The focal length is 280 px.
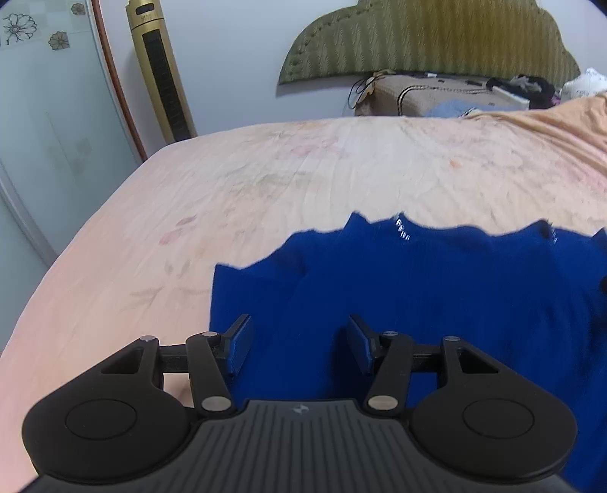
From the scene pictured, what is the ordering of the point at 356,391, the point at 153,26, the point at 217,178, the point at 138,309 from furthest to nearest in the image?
the point at 153,26 > the point at 217,178 > the point at 138,309 > the point at 356,391

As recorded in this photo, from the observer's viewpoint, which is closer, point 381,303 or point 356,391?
point 356,391

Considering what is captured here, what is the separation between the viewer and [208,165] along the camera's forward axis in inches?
16.69

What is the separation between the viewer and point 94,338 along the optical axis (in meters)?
0.204

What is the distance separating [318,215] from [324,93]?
3.520ft

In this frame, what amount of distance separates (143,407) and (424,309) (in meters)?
0.176

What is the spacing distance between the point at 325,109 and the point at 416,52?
51.9 centimetres

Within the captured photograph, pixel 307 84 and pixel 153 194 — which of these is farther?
pixel 307 84

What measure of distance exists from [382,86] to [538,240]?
3.130ft

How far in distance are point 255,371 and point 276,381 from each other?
0.59 inches

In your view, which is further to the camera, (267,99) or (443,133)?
(267,99)

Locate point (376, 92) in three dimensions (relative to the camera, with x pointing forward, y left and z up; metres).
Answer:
(0.962, -0.301, 0.621)

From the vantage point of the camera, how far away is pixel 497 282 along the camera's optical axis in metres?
0.184

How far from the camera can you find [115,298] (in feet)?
0.779

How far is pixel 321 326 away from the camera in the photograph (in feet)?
0.585

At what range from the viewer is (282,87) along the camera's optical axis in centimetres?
109.4

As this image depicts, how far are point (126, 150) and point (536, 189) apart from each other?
4.690 feet

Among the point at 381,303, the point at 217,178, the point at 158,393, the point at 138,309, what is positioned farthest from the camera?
the point at 217,178

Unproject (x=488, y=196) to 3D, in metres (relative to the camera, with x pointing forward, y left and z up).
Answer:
(0.271, -0.217, 0.063)

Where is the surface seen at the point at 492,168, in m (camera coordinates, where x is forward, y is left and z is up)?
(0.314, -0.266, 0.114)

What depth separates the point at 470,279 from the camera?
19.2 cm

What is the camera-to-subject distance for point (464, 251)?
214 mm

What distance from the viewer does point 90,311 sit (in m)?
0.228
